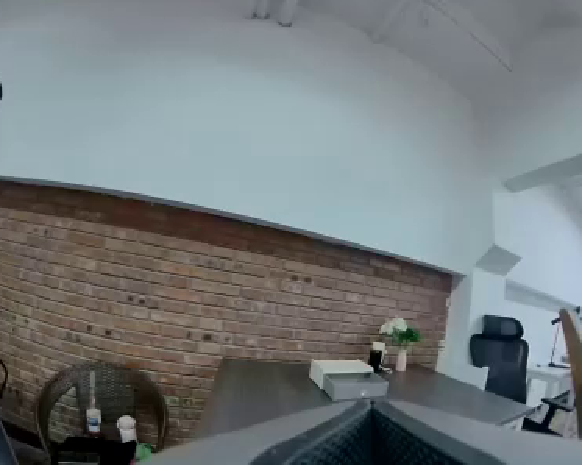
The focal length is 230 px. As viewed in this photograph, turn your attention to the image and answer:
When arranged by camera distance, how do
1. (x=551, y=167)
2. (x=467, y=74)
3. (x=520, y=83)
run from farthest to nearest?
(x=467, y=74) > (x=520, y=83) > (x=551, y=167)

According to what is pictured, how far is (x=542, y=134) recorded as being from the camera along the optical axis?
3.274 feet

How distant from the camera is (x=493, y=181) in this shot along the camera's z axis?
127.0 cm

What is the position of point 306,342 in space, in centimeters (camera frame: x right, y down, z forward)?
(6.0, 57.1, 115.6)

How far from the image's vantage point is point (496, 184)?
126.6 centimetres

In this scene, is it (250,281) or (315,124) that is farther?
(315,124)

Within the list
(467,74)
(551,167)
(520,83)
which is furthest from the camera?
(467,74)

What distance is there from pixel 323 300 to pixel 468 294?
0.994m

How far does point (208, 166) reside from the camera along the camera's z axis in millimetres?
1150

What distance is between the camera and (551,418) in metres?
0.532

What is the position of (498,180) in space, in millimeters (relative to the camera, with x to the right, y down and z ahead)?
(1437, -465, 1287)

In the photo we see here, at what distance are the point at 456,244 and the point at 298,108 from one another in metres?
1.292

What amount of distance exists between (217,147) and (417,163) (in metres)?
1.165

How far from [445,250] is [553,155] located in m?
0.980

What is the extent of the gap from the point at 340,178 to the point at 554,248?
9.076ft

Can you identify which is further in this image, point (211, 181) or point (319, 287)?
point (319, 287)

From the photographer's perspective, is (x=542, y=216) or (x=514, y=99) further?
(x=542, y=216)

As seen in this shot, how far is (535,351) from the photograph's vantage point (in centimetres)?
132.7

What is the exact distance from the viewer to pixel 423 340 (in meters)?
1.259

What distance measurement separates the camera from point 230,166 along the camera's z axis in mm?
1167

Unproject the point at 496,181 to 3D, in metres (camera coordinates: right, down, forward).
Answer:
(1.407, -0.446, 1.275)

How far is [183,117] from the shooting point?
1.187 meters

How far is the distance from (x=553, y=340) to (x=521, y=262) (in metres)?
1.350
